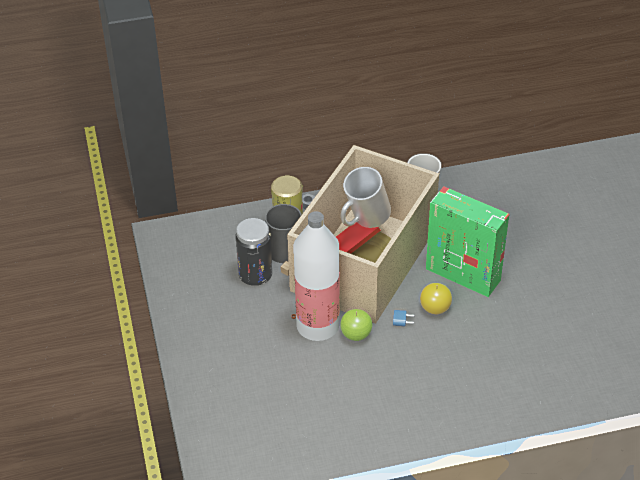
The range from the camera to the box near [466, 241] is 2.7 metres.
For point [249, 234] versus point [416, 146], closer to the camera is point [249, 234].
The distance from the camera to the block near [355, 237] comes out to 2.8 metres.
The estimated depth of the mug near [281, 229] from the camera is 2.7 metres.
